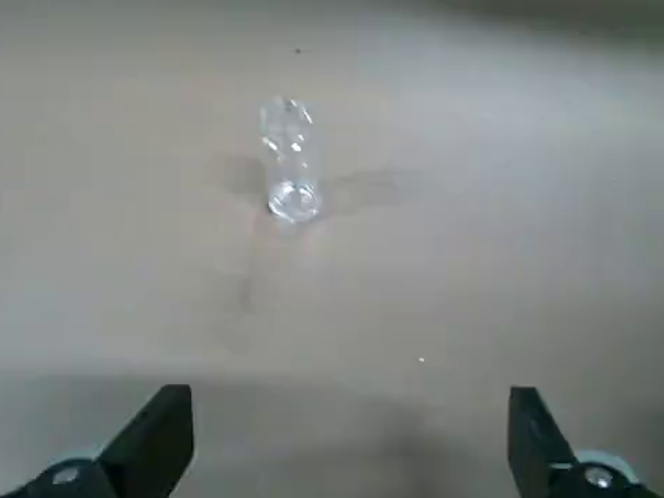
How far should the end effector advance along its axis to be level with the vial? A rough figure will do. -> approximately 20 cm
Side of the vial with respect to the end effector: left or right? -> left
